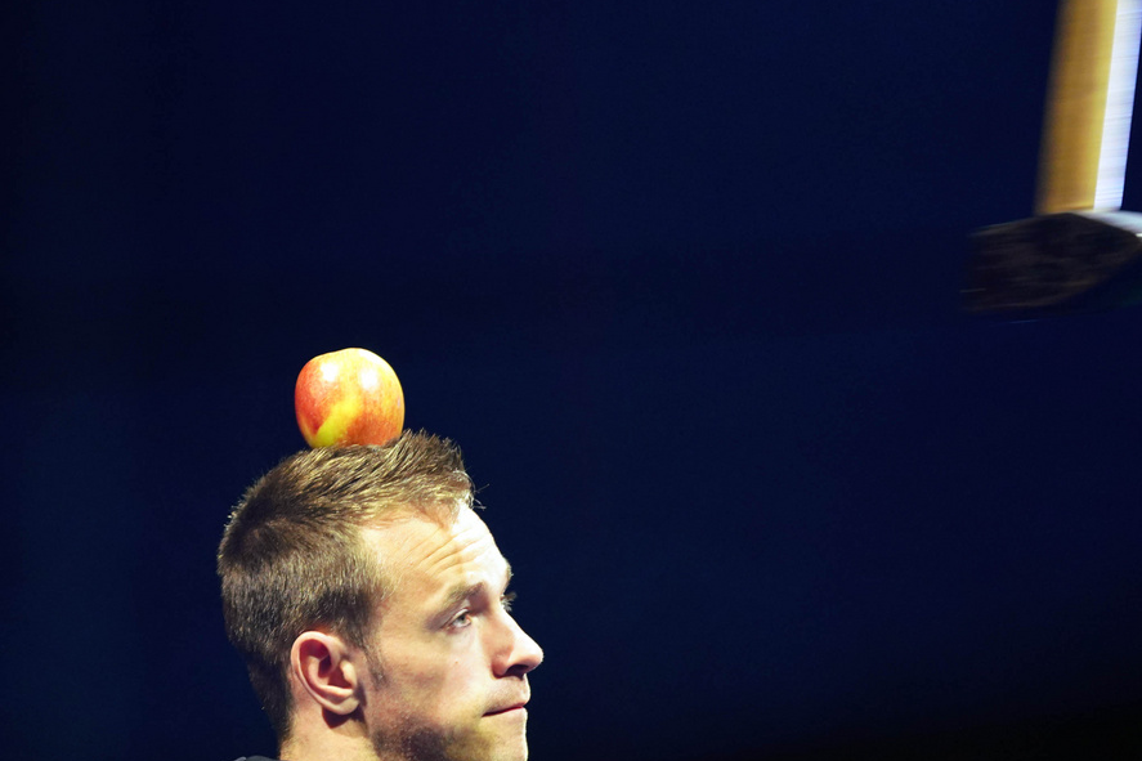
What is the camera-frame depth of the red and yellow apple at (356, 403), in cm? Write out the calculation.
Opposite edges: (294, 397), (404, 398)
True size parallel to the image plane ≈ 7.1 cm
Size in pixels = √((404 - 294)² + (398 - 397)²) = 110 px
Focal length ≈ 8620 px
Depth = focal length × true size / size in pixels = 8620 × 7.1 / 110 = 556.4 cm
